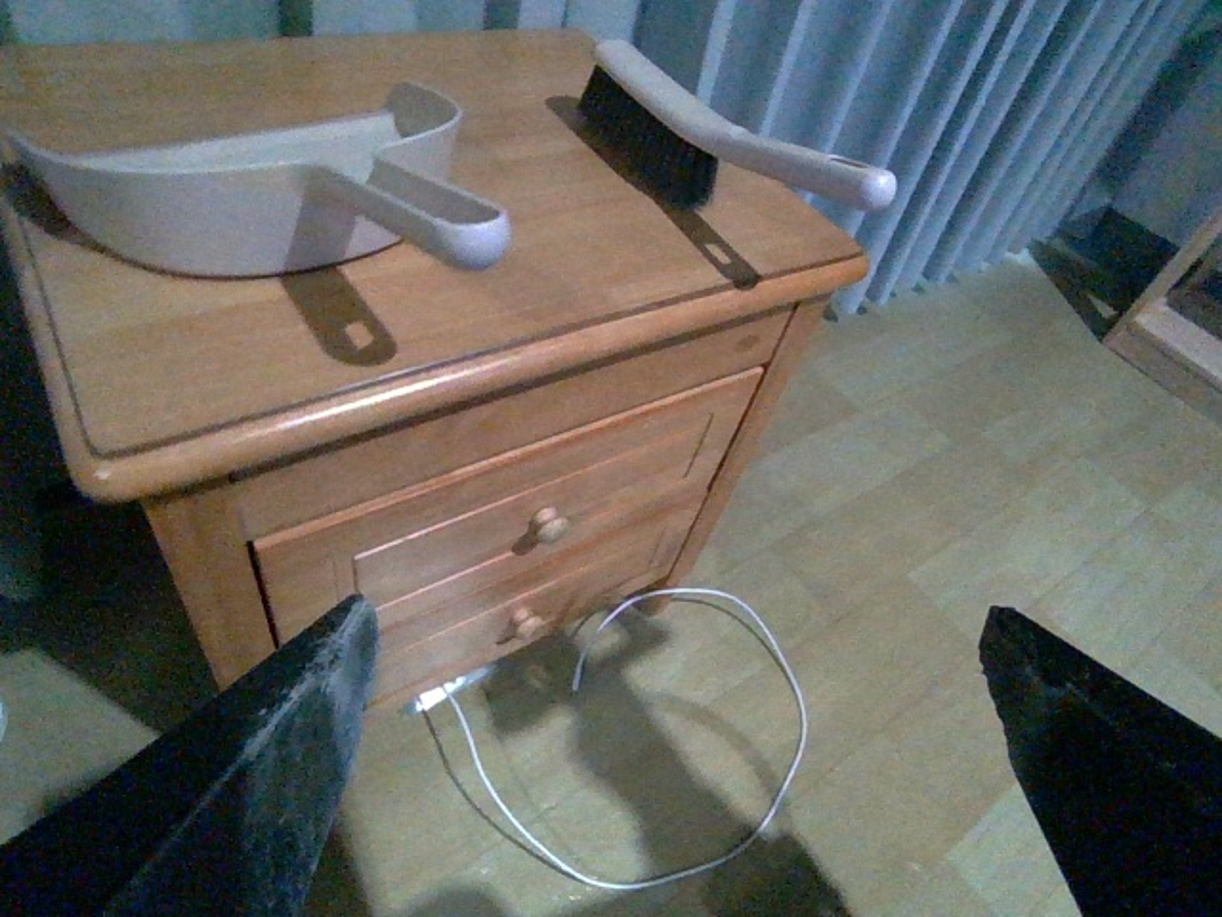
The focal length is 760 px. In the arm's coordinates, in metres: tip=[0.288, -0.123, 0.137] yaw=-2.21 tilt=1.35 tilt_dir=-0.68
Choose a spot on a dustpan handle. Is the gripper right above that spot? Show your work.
Dustpan handle: pixel (461, 228)
Going straight down, the gripper lands: below the picture
Offset right in the picture ≈ -0.055 m
Offset up in the picture ≈ 0.197 m
Picture right, in the arm's axes = (cos(yaw), sin(yaw)) = (cos(-2.21), sin(-2.21)) = (-0.597, -0.803)
Picture up, in the arm's axes = (-sin(yaw), cos(yaw)) = (0.803, -0.597)
Move = offset right × picture right + offset up × picture up = -0.055 × (-0.597, -0.803) + 0.197 × (0.803, -0.597) = (0.191, -0.073) m
Target = tip + move = (0.288, -0.123) + (0.191, -0.073) = (0.479, -0.196) m
Length of the move = √(0.191² + (-0.073)²) = 0.204 m
Lined up (within 0.02 m)? 0.204 ≥ 0.02, so no
